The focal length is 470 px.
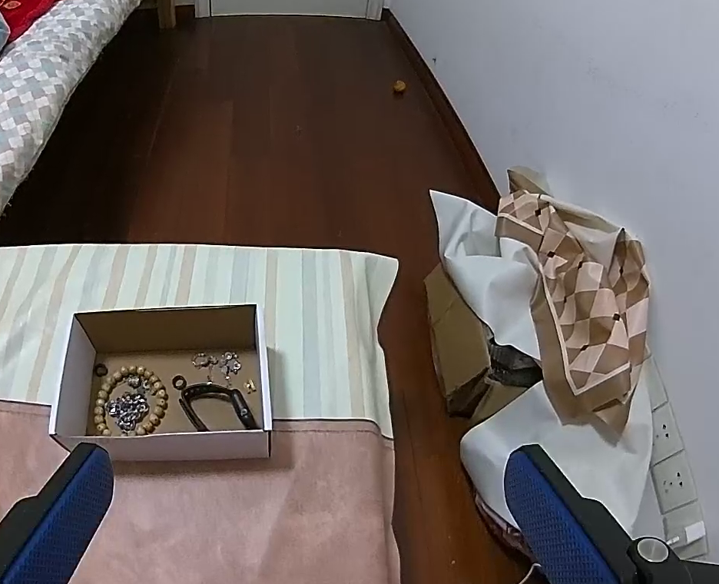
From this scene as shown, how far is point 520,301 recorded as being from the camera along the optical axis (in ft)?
2.88

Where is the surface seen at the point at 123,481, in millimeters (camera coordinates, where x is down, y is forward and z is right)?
(169, 359, -207)

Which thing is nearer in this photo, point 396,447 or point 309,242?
point 396,447

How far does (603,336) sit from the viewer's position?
2.327 feet

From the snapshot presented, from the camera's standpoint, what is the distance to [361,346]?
0.49 meters

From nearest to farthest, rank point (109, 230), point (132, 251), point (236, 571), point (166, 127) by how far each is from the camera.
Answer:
point (236, 571)
point (132, 251)
point (109, 230)
point (166, 127)

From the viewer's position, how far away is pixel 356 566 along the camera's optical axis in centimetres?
35.5

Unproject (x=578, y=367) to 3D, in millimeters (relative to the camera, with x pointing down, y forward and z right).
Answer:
(120, 722, 367)

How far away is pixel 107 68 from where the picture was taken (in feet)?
5.27

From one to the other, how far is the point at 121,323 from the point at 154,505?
170 millimetres

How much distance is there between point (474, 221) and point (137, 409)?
2.554 ft

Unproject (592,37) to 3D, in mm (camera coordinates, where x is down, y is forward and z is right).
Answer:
(-520, 786, 491)

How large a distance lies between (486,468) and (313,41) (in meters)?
1.90

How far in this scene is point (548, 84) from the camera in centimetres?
98.0

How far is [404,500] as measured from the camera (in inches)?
32.45

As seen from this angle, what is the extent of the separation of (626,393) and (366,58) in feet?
5.67

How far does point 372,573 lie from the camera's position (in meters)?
0.35

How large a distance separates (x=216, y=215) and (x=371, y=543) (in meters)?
1.00

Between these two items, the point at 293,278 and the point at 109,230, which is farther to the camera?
the point at 109,230

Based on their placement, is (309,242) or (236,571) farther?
(309,242)

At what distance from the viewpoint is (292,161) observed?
53.93 inches

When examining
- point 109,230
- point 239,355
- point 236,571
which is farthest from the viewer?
point 109,230

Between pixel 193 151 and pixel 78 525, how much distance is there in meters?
1.41
